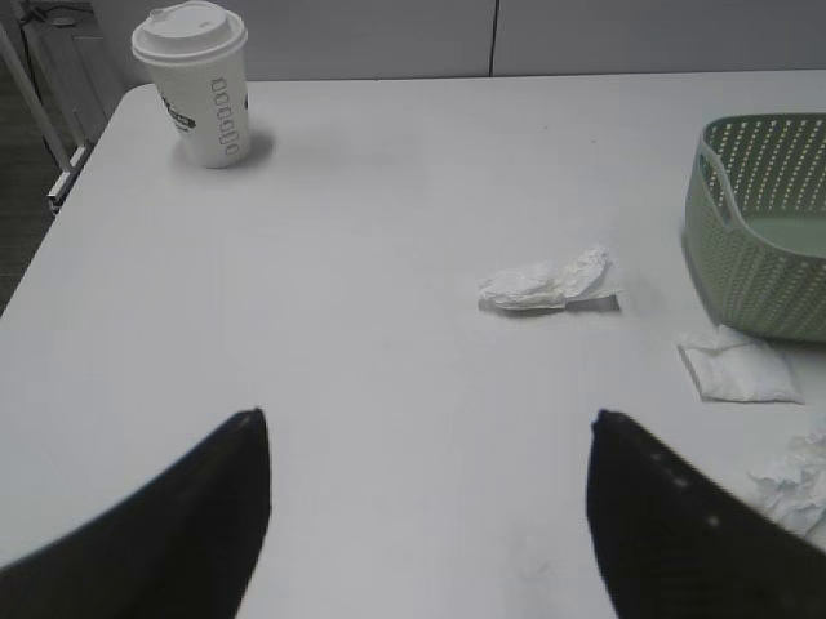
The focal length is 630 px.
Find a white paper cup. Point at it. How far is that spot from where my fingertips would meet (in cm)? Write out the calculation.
Where the fingertips would meet: pixel (428, 462), depth ≈ 12.0 cm
White paper cup: pixel (194, 80), depth ≈ 50.4 cm
Ahead = object depth - fingertip depth = 50.4 - 12.0 = 38.4 cm
Right of the fingertips ≈ -17.8 cm
Down from the fingertips ≈ -19.9 cm
Straight-line distance = √(ahead² + right² + down²) = √(38.4² + (-17.8)² + (-19.9)²) = 46.8 cm
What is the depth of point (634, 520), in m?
0.096
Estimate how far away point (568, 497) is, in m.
0.368
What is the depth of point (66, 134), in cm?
126.2
